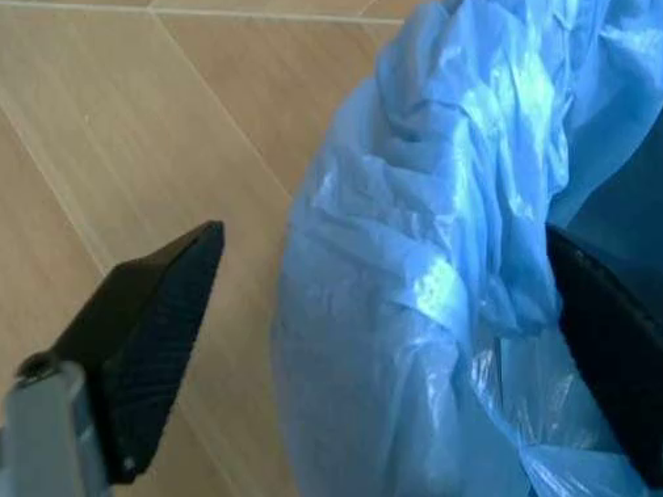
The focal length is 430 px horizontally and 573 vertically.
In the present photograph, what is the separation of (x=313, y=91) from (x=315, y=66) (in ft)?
0.062

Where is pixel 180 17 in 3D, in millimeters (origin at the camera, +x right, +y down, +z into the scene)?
(-132, -152, 369)

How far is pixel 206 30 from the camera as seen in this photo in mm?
366

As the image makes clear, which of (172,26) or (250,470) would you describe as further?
(172,26)

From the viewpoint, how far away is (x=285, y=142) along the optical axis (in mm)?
341

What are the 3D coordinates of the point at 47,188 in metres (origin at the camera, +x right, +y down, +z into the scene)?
(-0.217, -0.035, 0.328)

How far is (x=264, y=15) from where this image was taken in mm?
371

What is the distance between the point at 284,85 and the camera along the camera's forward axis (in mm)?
354

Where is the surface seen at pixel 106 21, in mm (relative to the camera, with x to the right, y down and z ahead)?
(-194, -148, 367)

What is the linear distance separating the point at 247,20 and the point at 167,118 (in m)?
0.096

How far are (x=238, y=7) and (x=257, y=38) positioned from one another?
31mm

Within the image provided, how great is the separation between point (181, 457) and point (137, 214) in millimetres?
138

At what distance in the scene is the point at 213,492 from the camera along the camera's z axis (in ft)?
0.905

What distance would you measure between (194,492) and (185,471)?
12 mm

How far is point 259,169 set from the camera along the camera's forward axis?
0.334m

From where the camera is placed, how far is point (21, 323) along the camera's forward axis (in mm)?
304

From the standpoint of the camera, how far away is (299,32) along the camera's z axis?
0.367m

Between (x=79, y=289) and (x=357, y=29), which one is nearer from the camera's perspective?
(x=79, y=289)

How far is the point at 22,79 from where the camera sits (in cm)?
35.2

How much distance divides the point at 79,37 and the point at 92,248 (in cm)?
14.8
